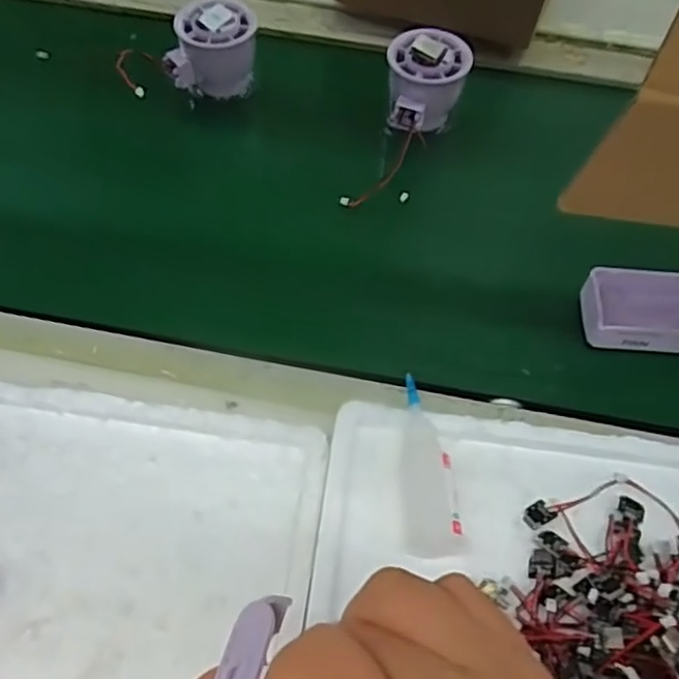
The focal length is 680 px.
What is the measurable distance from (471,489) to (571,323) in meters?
0.14

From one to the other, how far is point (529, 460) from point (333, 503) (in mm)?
102

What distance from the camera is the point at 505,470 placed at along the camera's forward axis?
34.3 cm

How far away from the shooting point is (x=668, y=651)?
10.24 inches

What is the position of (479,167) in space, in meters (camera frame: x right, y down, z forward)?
(0.118, -0.145, 0.574)

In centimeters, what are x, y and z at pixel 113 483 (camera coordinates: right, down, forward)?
(-11.0, 7.0, 33.0)

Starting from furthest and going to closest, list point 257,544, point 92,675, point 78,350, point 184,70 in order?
1. point 184,70
2. point 78,350
3. point 257,544
4. point 92,675

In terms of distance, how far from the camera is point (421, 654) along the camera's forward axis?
17.0 cm

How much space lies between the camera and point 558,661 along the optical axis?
0.941 feet

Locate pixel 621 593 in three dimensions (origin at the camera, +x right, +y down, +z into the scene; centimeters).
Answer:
(12.1, 10.9, 29.3)

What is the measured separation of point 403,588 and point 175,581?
0.525 feet

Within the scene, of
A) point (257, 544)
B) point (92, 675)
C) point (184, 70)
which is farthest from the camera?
point (184, 70)

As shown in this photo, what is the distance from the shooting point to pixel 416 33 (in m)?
0.47

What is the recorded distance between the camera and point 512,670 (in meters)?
0.17

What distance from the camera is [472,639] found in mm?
178

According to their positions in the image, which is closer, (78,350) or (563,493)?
(563,493)

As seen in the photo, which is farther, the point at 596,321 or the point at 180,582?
the point at 596,321

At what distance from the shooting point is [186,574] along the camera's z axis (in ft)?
1.03

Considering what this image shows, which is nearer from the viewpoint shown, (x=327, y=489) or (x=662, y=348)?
(x=327, y=489)

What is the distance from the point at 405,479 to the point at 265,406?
91mm

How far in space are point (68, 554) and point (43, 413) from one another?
0.07 meters

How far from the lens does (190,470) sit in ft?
1.10

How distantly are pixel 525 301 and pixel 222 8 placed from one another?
0.30 metres
